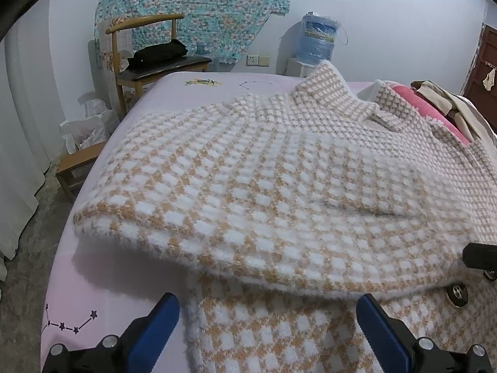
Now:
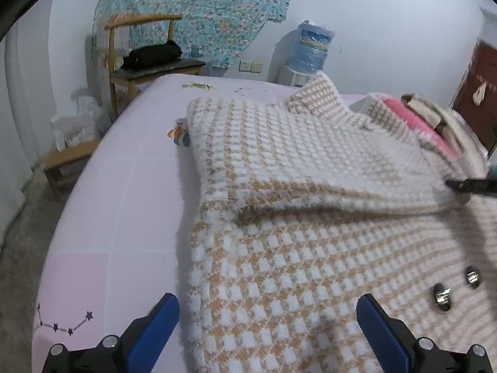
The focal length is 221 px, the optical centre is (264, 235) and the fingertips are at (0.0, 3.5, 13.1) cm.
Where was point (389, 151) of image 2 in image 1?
[399, 138]
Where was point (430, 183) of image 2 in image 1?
[442, 172]
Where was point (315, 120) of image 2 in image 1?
[320, 108]
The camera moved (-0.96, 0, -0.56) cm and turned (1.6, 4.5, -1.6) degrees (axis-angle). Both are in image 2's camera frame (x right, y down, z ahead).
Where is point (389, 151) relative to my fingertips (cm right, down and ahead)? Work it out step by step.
In image 1: (399, 138)
Lens distortion: too large to triangulate
Depth: about 25.5 cm
Right of the camera: about 17.4 cm
Down from the camera: about -11.7 cm
Offset = (right, down, depth) - fingertips = (17.4, -11.7, 25.5) - (0.0, 3.5, 13.1) = (17.4, -15.2, 12.4) cm
Would the fingertips close on that exact spot? no
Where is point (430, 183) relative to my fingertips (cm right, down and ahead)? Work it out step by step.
In image 1: (442, 172)
Lens distortion: too large to triangulate
Depth: about 22.9 cm
Right of the camera: about 22.4 cm
Down from the camera: about -7.0 cm
Offset = (right, down, depth) - fingertips = (22.4, -7.0, 22.9) - (0.0, 3.5, 13.1) = (22.4, -10.5, 9.8) cm
Would the fingertips close on that exact spot? no
